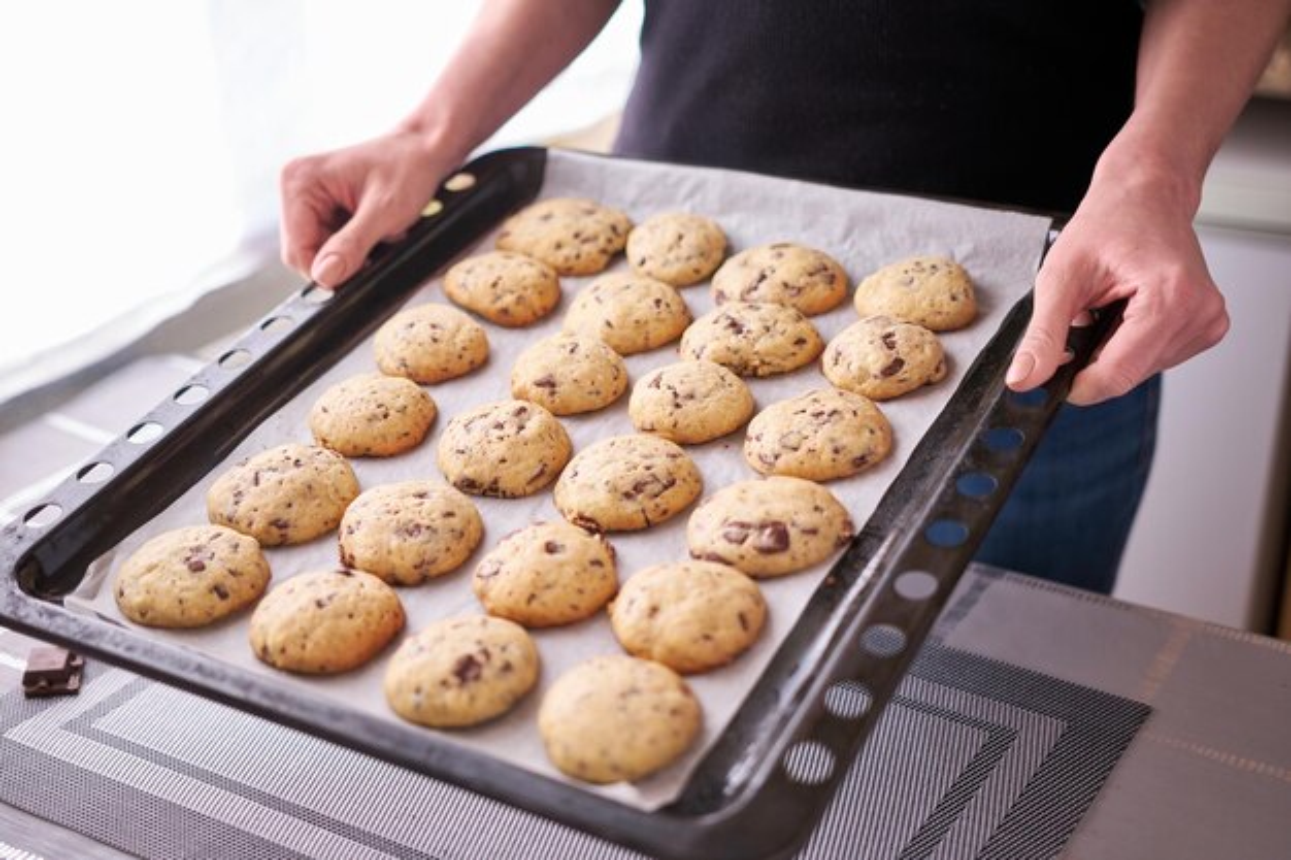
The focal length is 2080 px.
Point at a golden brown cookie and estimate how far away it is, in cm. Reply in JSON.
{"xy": [770, 526], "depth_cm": 80.9}
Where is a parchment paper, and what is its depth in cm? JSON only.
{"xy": [718, 465], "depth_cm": 88.7}
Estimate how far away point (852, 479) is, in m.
0.853
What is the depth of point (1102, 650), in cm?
84.4
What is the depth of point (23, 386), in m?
1.092
